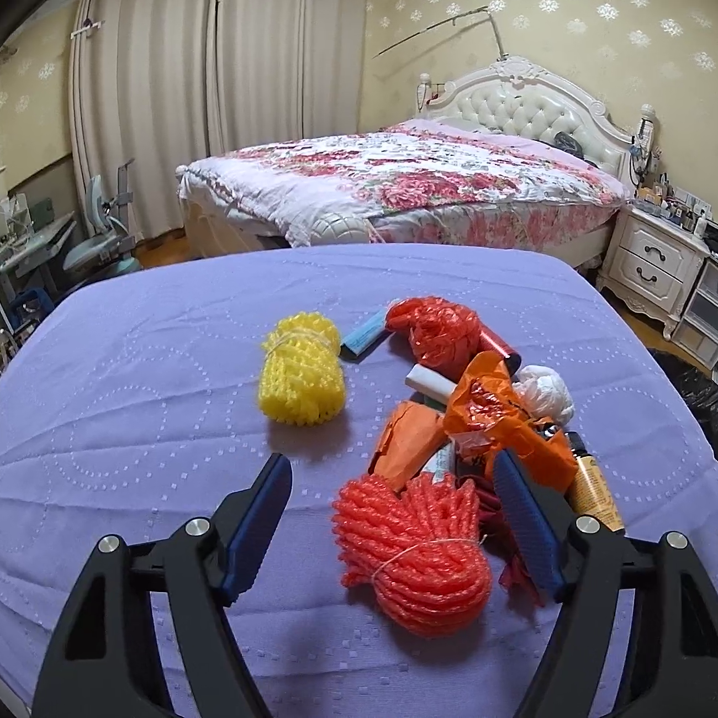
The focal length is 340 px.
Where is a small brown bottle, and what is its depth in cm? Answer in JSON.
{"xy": [590, 497], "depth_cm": 14.6}
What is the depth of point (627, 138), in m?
1.238
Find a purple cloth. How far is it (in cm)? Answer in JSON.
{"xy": [124, 422], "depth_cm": 18.8}
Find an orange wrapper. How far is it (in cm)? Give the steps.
Position in the image: (412, 434)
Endpoints: (384, 429), (428, 459)
Apparent size = √((428 − 384)² + (459 − 429)²) = 53 px
Actual size ≈ 2.8 cm
Distance from the camera = focal length × actual size / apparent size = 340 × 2.8 / 53 = 18.0 cm
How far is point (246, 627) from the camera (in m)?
0.110
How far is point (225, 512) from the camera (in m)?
0.076
